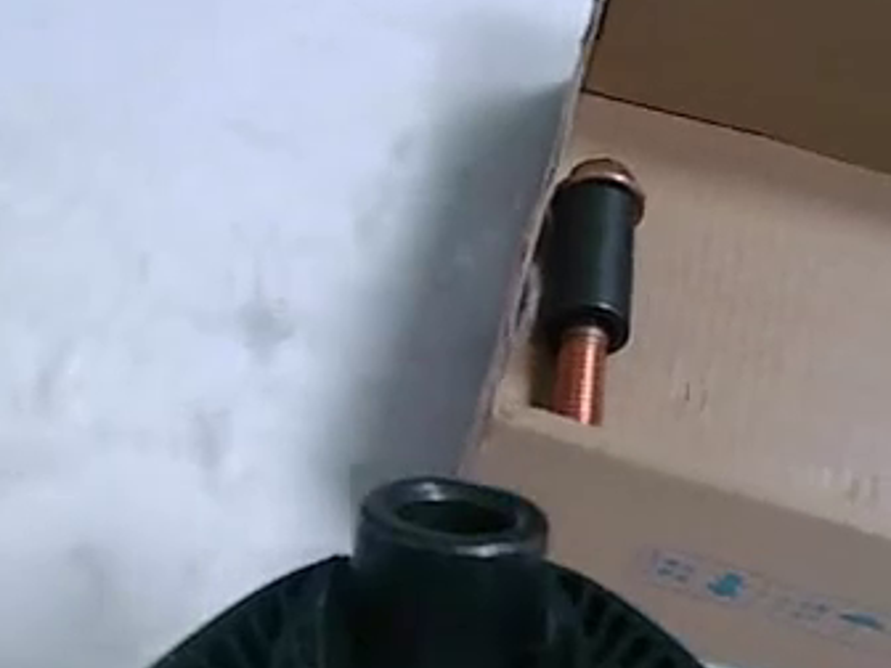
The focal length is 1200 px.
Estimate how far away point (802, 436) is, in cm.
22.8
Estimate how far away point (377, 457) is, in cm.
21.3
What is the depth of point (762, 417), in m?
0.229
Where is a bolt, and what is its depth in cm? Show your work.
Position in the image: (597, 202)
Opposite edges: (545, 286), (630, 295)
Size in the image = √((630 − 545)² + (295 − 286)²) = 85 px
Real size ≈ 1.6 cm
Depth = focal length × real size ÷ size in the image = 1200 × 1.6 ÷ 85 = 22.6 cm
